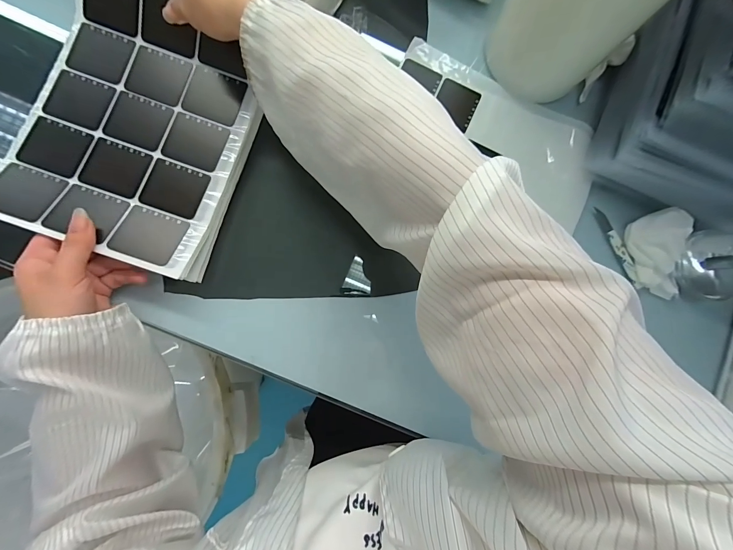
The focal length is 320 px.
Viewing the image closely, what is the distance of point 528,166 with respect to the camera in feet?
1.259

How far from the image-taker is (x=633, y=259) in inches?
14.65

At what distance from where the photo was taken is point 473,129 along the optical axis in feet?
1.244

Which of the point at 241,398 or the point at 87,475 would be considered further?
the point at 241,398

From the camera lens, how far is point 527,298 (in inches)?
6.34

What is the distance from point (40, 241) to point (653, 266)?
2.059 ft

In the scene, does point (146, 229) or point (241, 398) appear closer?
point (146, 229)

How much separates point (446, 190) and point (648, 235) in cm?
33.6

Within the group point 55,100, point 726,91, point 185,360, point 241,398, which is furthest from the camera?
point 185,360

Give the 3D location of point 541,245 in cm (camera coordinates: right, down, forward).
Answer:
(8.8, -1.5, 15.9)

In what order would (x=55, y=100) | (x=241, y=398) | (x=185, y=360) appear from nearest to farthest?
(x=55, y=100)
(x=241, y=398)
(x=185, y=360)

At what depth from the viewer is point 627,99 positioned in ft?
1.125

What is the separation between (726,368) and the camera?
37.4cm

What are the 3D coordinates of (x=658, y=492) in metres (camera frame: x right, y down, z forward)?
(0.112, 0.083, 0.121)

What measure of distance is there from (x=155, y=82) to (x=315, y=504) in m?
0.427

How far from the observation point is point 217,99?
12.80 inches

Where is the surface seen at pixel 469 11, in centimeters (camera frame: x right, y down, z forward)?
(13.2, -33.9, 40.5)

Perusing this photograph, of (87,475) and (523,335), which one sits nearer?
(523,335)

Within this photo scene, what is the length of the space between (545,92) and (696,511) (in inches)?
16.44

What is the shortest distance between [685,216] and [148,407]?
0.596 metres

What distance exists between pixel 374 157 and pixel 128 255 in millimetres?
248

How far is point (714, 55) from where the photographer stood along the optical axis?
10.27 inches

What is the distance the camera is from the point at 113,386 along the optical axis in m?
0.278
